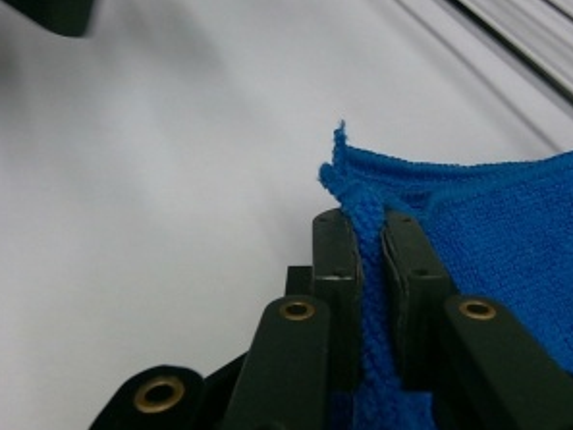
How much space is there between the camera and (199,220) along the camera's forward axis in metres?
0.17

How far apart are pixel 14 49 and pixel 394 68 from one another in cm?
20.4

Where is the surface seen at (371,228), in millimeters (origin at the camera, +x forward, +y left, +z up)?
(94, -19, -3)

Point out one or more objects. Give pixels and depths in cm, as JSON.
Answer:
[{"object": "blue cloth", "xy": [531, 274], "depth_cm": 11.2}]

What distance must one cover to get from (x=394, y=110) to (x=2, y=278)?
0.17m

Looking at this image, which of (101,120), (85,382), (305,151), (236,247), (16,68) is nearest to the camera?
(85,382)

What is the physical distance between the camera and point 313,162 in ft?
0.59

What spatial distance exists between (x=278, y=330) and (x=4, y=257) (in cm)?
14.9

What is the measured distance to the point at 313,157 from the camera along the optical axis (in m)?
0.18

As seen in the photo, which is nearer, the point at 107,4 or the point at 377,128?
the point at 377,128

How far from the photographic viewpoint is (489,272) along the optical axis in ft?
0.37

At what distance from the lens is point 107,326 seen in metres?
0.15

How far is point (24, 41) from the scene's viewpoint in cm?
24.2

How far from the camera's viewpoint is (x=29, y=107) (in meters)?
0.21

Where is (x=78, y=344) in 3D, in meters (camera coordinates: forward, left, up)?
(0.147, 0.070, -0.044)

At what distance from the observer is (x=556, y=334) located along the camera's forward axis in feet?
0.33

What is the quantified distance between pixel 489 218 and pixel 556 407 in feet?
0.28

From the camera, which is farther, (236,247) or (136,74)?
(136,74)
